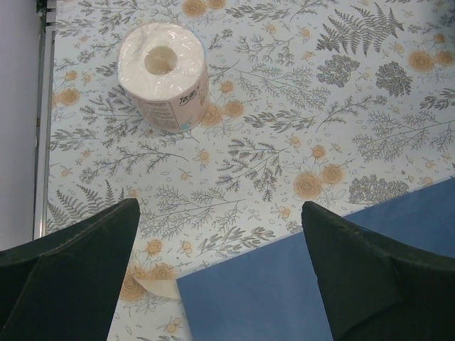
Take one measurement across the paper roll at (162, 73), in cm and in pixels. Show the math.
True span ~ 13.7 cm
Endpoints: (162, 22), (162, 128)
Span in pixels = 128 - 22 = 106 px
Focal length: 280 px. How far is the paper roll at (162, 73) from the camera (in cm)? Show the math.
Distance from the camera = focal length * true span / span in pixels = 280 * 13.7 / 106 = 36.2 cm
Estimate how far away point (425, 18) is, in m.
0.469
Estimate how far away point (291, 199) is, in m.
0.399
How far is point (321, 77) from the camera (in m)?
0.444
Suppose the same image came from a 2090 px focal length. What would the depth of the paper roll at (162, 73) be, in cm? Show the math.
Distance from the camera = focal length * true span / span in pixels = 2090 * 13.7 / 106 = 270.1 cm
